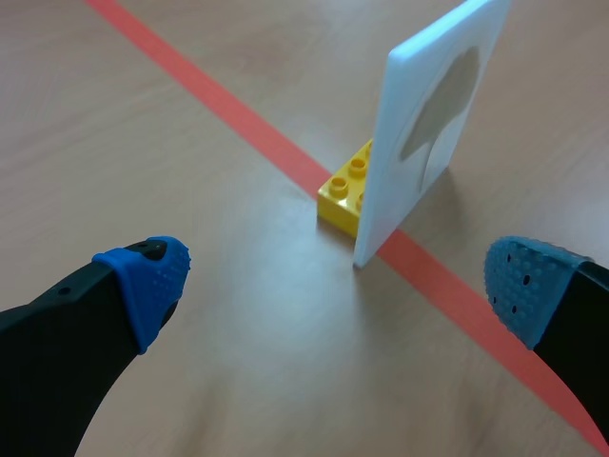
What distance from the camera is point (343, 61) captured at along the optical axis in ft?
0.89

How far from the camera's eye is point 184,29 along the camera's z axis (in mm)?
298

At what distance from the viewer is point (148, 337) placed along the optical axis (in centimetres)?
9.6

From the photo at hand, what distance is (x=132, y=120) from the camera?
9.42 inches

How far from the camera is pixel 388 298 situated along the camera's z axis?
17.1 centimetres

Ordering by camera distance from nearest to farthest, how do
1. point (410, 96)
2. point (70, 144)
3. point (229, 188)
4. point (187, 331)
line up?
1. point (410, 96)
2. point (187, 331)
3. point (229, 188)
4. point (70, 144)

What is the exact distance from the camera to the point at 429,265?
0.18 m

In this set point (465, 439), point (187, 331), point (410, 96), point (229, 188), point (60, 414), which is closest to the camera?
point (60, 414)

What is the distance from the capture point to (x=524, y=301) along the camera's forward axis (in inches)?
3.73

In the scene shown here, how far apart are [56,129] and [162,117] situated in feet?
0.22

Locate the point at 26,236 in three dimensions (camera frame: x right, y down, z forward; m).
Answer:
(-0.145, 0.000, 0.191)

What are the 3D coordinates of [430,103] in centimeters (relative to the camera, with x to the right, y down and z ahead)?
(4.3, -4.7, 13.0)

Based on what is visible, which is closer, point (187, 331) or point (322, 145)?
point (187, 331)

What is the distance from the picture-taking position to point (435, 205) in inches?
7.88

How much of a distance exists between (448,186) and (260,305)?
12.2 centimetres

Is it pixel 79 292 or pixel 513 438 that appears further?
pixel 513 438

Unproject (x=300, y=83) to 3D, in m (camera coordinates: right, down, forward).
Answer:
(-0.005, -0.106, 0.259)

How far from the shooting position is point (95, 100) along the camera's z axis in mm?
251

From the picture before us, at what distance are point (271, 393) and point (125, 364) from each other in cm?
7.5

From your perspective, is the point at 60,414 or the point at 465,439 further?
the point at 465,439

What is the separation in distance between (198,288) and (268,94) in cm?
14.5

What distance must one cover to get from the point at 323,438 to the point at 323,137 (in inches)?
6.40

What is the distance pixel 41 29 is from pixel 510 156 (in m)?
0.37
